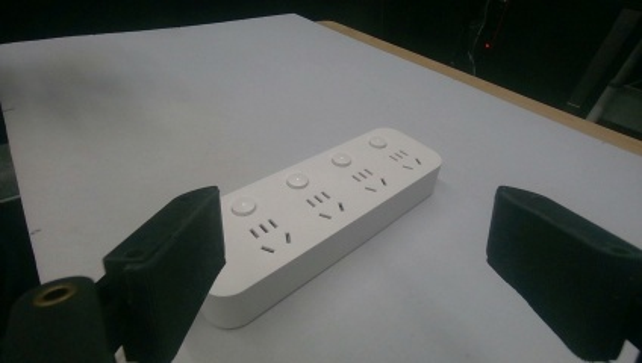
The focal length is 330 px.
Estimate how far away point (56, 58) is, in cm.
41.9
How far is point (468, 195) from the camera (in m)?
0.280
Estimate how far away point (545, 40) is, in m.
1.545
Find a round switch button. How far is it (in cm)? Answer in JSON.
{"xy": [244, 206], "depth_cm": 20.0}
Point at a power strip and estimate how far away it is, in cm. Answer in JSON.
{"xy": [302, 215], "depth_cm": 20.0}
